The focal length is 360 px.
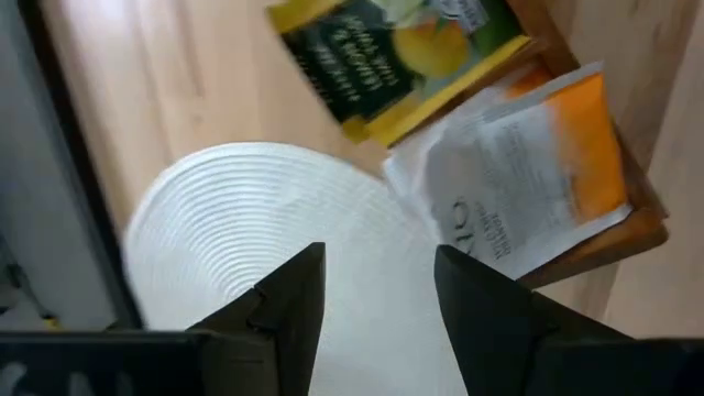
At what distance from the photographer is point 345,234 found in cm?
24.7

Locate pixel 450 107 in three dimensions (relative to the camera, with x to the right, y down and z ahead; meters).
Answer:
(0.037, -0.036, 0.138)

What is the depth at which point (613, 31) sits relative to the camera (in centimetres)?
15.5

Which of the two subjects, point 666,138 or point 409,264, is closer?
point 666,138

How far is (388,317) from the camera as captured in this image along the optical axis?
0.855 feet

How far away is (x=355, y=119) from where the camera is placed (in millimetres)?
145

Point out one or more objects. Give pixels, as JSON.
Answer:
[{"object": "orange-and-white sachet", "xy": [540, 171]}]

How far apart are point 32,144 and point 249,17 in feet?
0.825

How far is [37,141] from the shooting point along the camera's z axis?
1.015ft

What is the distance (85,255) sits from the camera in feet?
1.159

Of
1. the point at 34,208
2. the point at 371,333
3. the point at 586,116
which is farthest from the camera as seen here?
the point at 34,208

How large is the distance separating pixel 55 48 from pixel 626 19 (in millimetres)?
381

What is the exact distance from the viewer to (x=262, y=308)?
65 mm

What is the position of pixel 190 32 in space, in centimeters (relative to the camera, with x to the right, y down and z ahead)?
(-10.7, -11.1, 23.2)

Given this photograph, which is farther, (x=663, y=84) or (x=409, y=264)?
(x=409, y=264)

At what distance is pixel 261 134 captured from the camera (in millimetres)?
242

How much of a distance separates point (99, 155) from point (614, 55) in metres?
0.375

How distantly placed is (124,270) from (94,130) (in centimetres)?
14.3
